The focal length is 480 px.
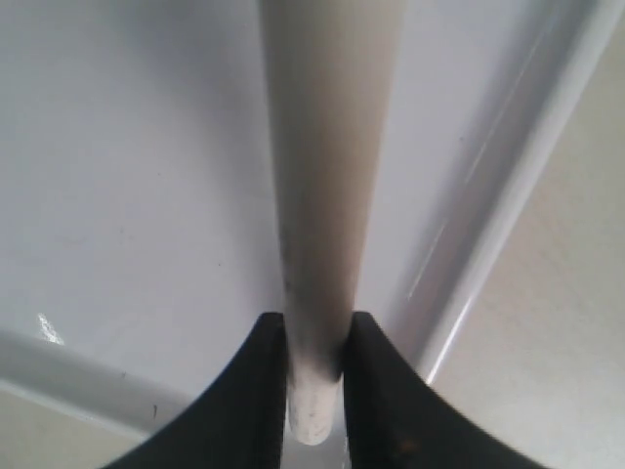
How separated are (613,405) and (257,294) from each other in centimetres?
12.3

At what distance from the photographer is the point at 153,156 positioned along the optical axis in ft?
0.501

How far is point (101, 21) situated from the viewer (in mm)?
141

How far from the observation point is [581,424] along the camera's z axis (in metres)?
0.164

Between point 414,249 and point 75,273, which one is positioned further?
point 75,273

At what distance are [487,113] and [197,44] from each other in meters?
0.084

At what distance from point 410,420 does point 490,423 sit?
115 millimetres

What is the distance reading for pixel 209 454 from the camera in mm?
63

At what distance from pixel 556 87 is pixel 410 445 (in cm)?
10.6

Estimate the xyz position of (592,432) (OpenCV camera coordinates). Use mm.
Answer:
(95, 73, 164)

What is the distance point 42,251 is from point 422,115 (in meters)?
0.136

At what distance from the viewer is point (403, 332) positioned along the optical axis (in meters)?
0.159

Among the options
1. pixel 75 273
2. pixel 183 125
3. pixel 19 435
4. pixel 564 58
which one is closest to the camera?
pixel 564 58

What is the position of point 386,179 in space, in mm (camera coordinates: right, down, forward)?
(23, -11, 144)

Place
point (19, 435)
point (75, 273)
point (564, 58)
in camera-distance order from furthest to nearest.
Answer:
point (19, 435), point (75, 273), point (564, 58)

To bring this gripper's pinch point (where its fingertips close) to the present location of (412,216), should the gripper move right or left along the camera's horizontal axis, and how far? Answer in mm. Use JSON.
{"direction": "right", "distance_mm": 29}

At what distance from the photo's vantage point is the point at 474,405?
0.548 ft

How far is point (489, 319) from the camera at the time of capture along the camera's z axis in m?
0.156

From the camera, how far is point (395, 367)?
0.089m

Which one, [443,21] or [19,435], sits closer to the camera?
[443,21]

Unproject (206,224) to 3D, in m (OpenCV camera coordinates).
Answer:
(-0.034, 0.003, 0.158)

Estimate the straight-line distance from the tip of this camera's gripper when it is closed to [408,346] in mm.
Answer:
52

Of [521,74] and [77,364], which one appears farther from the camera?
[77,364]

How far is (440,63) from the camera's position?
0.432ft

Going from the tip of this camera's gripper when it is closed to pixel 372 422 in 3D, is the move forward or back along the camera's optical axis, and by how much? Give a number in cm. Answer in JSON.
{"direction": "back", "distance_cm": 4.3}

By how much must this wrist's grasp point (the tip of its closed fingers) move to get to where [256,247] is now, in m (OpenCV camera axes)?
(-0.020, -0.023, 0.038)

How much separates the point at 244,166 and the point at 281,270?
3.5 cm
